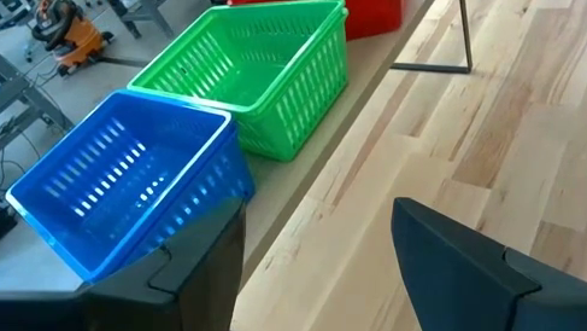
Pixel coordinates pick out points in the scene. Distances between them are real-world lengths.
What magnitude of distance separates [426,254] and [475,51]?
1.566ft

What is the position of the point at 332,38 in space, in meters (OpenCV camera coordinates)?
(0.026, -0.087, 0.264)

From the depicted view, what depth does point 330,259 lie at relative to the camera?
0.38 metres

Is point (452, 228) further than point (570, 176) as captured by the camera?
No

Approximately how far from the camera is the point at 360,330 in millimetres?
328

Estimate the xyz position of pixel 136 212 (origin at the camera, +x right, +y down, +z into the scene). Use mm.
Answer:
(-122, 36, 304)

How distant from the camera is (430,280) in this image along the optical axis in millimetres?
85

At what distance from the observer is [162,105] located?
10.40 inches

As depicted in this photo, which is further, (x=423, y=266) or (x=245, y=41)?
(x=245, y=41)

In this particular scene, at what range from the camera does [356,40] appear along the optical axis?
33.8 centimetres

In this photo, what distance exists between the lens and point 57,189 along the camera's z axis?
0.970 ft

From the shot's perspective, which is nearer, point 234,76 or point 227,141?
point 227,141

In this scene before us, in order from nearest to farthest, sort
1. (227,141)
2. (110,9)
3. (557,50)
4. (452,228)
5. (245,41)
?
(452,228)
(227,141)
(245,41)
(557,50)
(110,9)

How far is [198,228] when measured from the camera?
8.3 centimetres

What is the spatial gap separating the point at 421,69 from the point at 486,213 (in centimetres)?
22.9

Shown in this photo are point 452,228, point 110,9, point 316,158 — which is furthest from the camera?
point 110,9

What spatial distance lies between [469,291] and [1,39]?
14.174 feet

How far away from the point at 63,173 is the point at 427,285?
0.967 ft

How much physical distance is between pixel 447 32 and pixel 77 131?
1.558 feet

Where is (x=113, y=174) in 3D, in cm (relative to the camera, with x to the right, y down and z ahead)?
(-15.0, 0.7, 32.4)

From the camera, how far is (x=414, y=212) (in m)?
0.09

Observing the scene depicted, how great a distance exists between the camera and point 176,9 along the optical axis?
11.034 ft

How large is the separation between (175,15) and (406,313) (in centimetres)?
347.4
